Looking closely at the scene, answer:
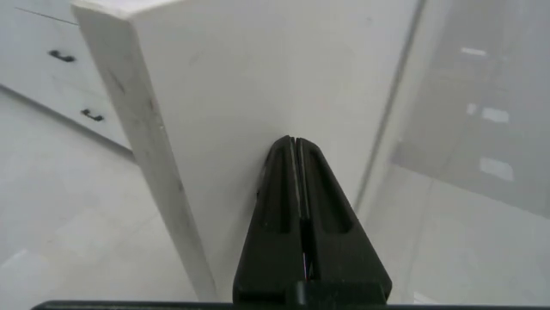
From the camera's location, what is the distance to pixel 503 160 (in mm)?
940

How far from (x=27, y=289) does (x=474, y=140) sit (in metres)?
1.444

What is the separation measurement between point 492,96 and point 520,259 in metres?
0.520

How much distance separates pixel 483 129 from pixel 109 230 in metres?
1.281

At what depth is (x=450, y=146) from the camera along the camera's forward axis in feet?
3.293

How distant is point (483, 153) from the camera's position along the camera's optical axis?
96.0 cm

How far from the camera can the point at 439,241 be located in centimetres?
92.7

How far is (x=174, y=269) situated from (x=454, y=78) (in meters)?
1.036

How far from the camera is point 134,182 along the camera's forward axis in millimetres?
1105

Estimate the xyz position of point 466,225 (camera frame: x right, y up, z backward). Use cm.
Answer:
(66.9, -23.7, -98.1)

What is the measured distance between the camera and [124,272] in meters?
0.814

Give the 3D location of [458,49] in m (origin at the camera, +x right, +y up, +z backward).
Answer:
(0.550, 0.323, -0.837)

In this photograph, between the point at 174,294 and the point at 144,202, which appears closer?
the point at 174,294

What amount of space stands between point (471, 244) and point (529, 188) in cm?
28.1

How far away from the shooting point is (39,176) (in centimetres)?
114.3

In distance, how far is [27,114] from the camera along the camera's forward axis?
1.541m

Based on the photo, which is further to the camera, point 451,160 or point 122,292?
point 451,160

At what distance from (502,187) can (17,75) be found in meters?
2.032

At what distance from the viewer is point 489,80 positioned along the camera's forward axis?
2.758ft

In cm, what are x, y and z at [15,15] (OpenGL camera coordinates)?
(-87.2, 47.7, -93.5)
